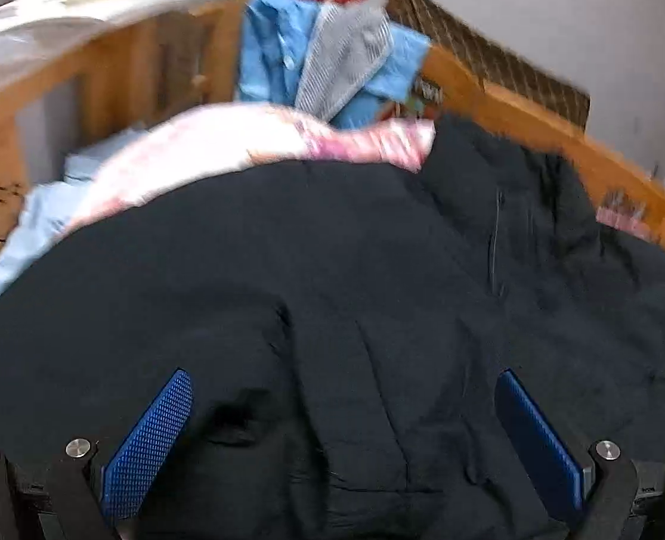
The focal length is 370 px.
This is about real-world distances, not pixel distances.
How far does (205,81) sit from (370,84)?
36.6 cm

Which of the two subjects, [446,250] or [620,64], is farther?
[620,64]

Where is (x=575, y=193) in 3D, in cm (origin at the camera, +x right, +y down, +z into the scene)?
(29.1, -9.0, 35.6)

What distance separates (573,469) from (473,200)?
308 millimetres

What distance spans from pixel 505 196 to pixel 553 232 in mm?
65

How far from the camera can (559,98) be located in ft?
5.49

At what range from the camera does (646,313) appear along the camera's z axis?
0.949 ft

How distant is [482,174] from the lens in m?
0.35

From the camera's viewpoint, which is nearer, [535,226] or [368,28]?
[535,226]

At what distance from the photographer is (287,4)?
0.58m

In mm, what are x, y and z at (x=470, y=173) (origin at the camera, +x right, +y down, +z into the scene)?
(140, -99, 342)

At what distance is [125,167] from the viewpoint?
1.143 feet

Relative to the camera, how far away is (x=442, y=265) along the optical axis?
0.839 ft

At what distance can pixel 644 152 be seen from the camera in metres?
1.83

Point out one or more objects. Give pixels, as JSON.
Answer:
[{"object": "pale pink sheet", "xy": [219, 143]}]

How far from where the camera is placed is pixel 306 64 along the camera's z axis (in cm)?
64.4

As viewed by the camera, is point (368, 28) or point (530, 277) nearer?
point (530, 277)

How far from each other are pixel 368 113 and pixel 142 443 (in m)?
0.78
